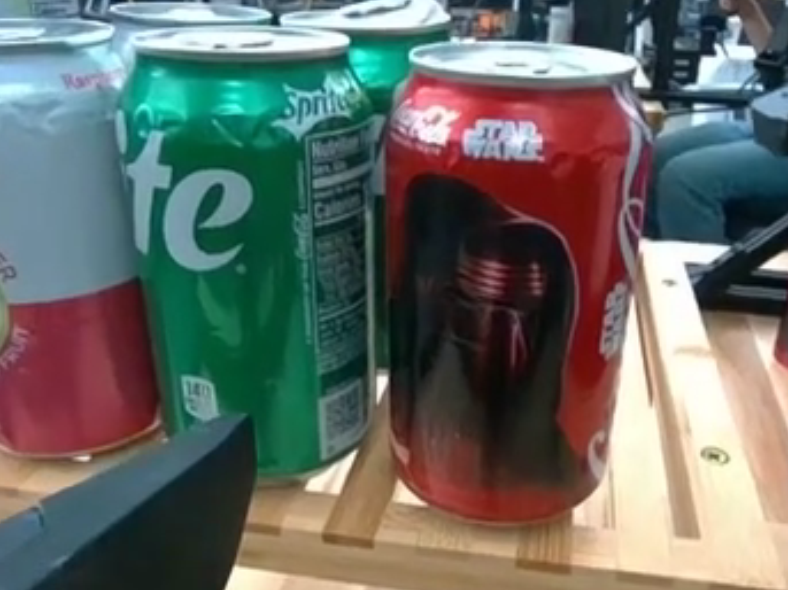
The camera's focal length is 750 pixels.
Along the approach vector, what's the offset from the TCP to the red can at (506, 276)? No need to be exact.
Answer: 6 cm.
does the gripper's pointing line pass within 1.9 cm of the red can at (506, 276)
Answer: Yes.
